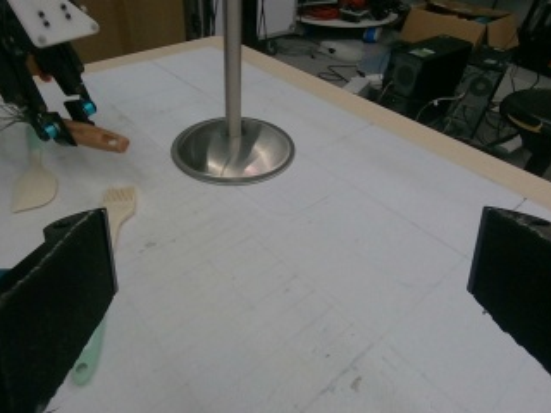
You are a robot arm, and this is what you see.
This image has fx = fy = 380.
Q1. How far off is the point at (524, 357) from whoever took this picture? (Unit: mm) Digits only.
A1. 270

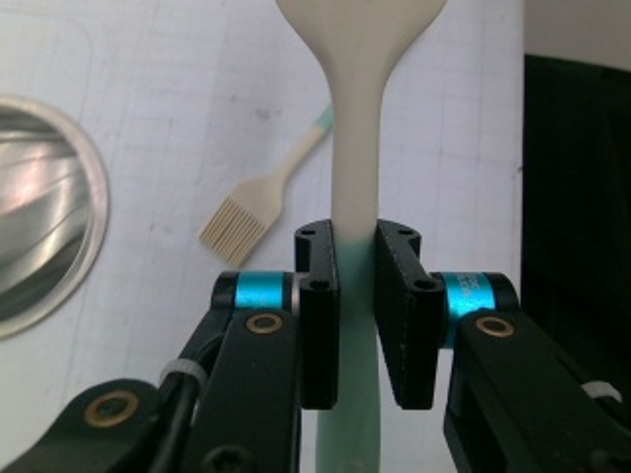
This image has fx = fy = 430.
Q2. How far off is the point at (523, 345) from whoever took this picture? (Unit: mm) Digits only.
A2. 64

